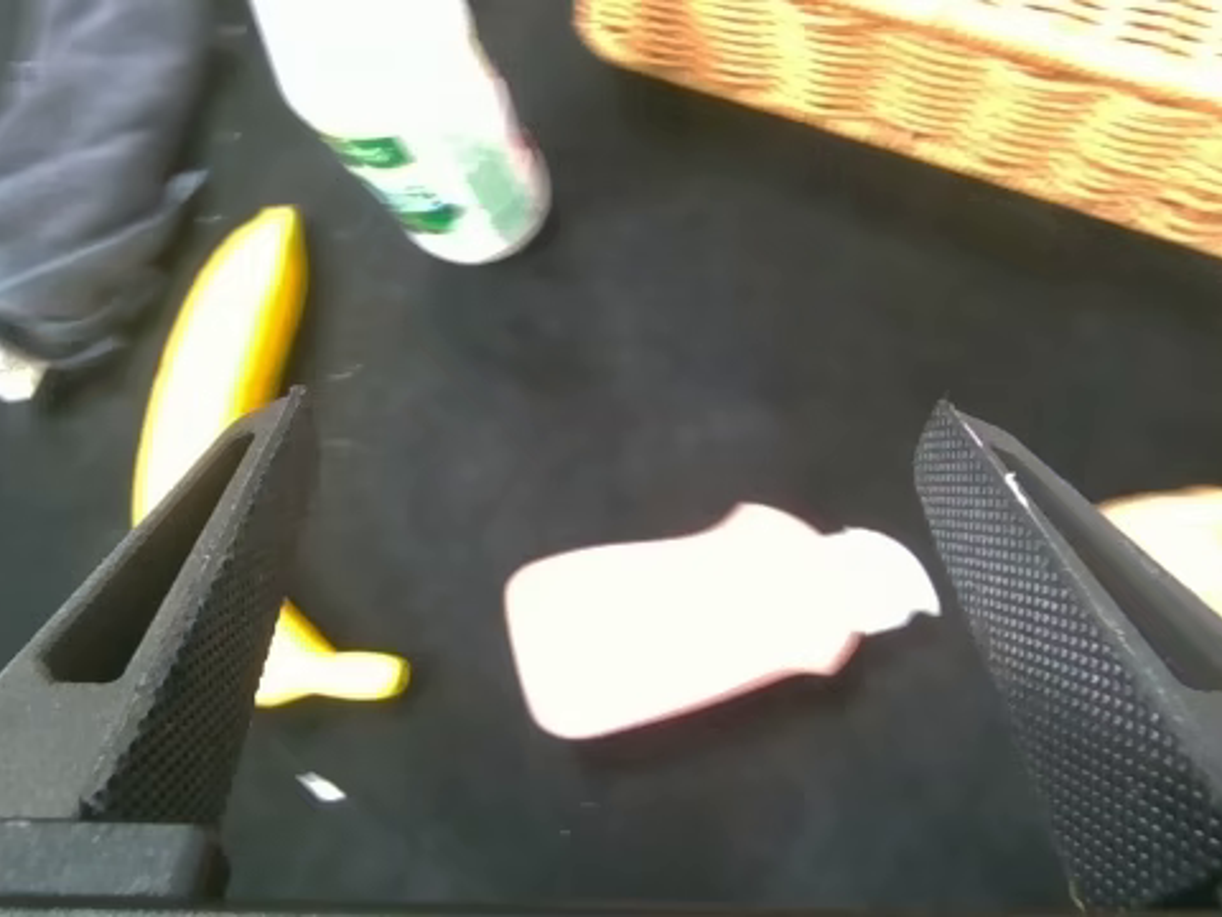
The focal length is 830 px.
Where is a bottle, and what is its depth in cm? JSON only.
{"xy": [388, 77], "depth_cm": 21.3}
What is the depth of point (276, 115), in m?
0.342
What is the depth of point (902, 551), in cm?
22.3
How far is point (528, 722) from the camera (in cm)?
26.4
